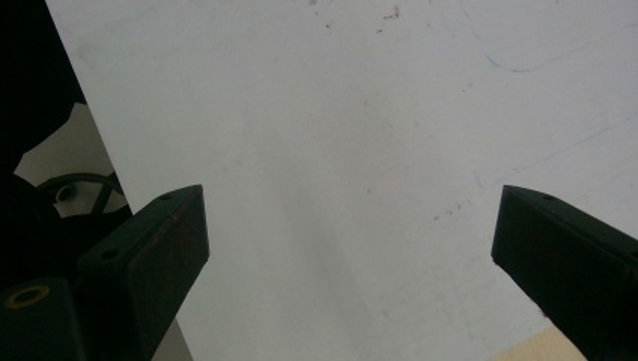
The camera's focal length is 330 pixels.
**Question:** how far the surface at (160, 247) from the surface at (247, 301)
I need it in mm. A rough figure will do. Tell me briefly.
**Answer:** The 3D distance between the surface at (160, 247) and the surface at (247, 301) comes to 184 mm.

**Question:** am i right that the surface at (160, 247) is further from camera than the surface at (274, 266)
(Y/N)
**Answer:** N

**Question:** please estimate depth for the surface at (39, 208)
I need it in mm. A rough figure will do. Tell me briefly.
**Answer:** The distance from the camera to the surface at (39, 208) is 443 mm.

